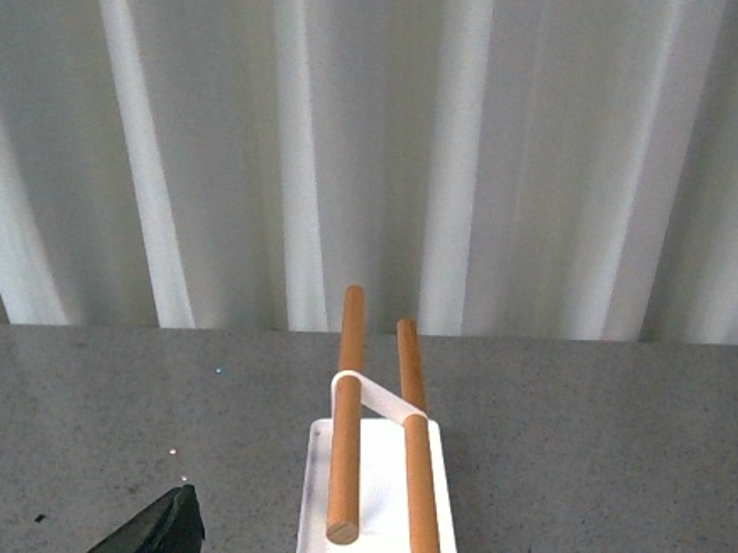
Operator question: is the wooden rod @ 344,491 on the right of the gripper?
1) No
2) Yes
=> 1
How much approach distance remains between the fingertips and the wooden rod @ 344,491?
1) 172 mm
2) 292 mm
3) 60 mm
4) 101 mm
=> 1
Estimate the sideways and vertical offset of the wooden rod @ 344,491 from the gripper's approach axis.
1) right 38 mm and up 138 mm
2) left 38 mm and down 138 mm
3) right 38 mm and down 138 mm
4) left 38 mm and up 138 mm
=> 2
